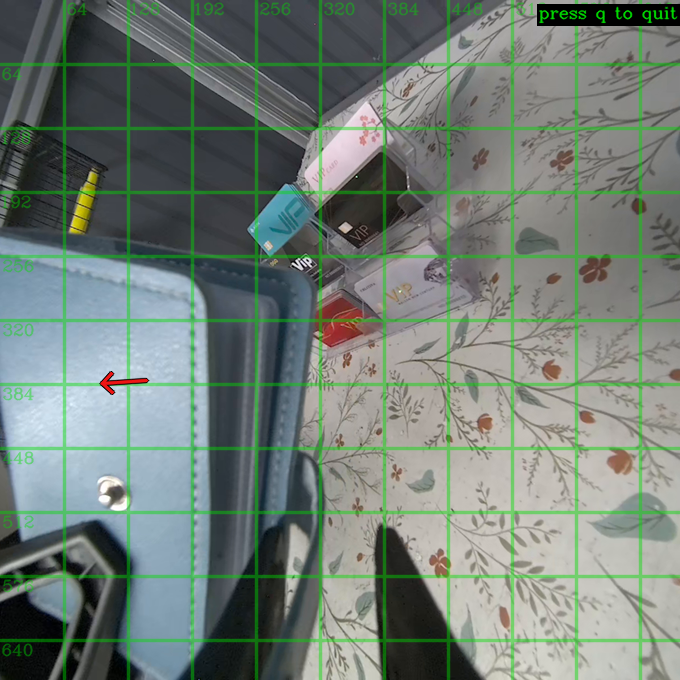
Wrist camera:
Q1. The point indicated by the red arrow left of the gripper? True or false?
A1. True.

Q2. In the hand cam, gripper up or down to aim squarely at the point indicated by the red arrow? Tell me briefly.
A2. Move up in the image.

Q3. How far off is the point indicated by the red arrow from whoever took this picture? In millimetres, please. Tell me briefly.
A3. Close to 82 millimetres.

